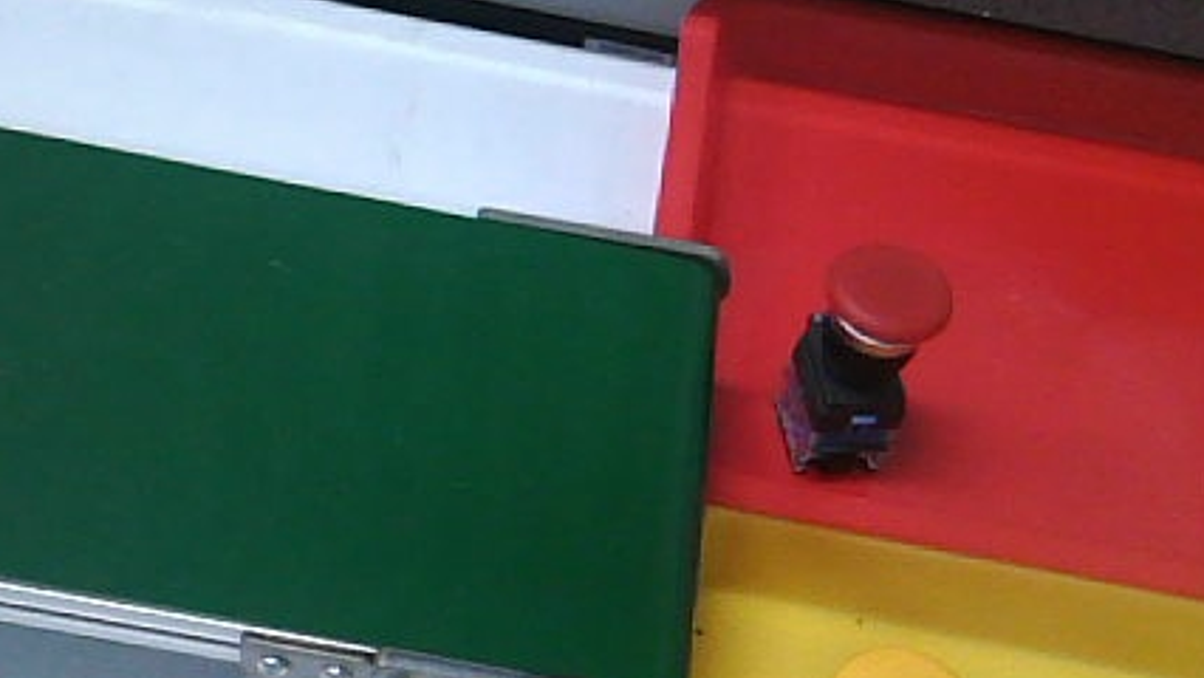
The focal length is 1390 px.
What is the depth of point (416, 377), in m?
0.39
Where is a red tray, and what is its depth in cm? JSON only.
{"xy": [1168, 394], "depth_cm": 49.9}
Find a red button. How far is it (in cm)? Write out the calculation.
Position in the image: (891, 292)
Opposite edges: (832, 295), (951, 295)
Apparent size = 951 - 832 = 119 px
Physical size ≈ 3.5 cm
Depth = focal length * physical size / apparent size = 1390 * 3.5 / 119 = 40.9 cm
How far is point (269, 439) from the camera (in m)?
0.37
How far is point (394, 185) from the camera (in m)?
0.52
